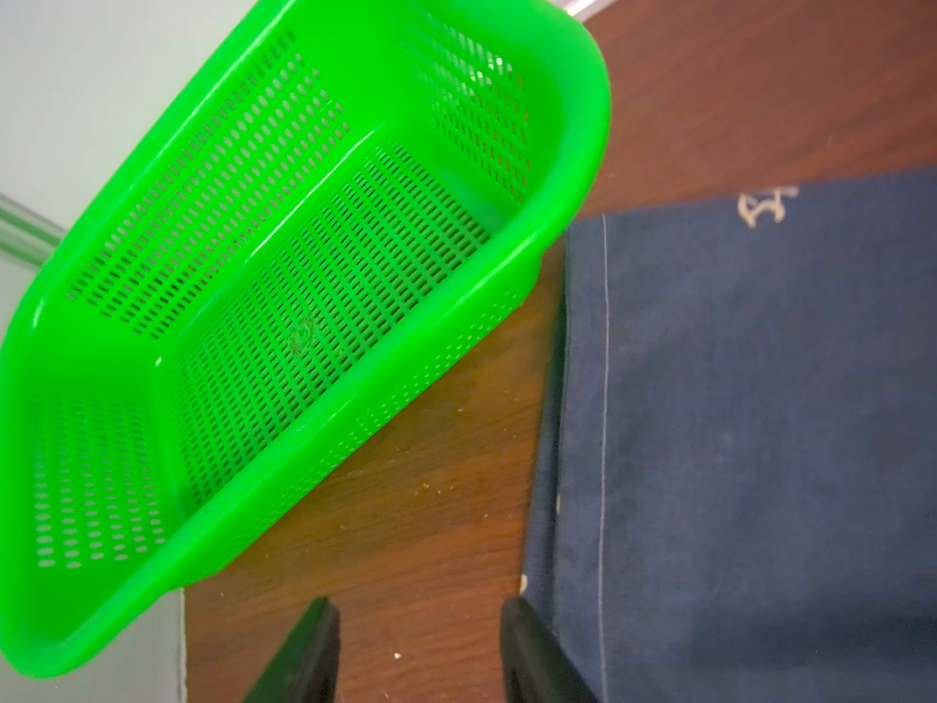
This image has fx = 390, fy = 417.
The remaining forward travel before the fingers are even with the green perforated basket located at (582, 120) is 0.086 meters.
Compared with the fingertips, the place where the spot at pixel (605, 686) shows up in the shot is lower.
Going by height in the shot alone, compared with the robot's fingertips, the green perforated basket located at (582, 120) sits higher.
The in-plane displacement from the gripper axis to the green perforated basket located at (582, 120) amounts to 0.056 meters right and 0.095 meters up.
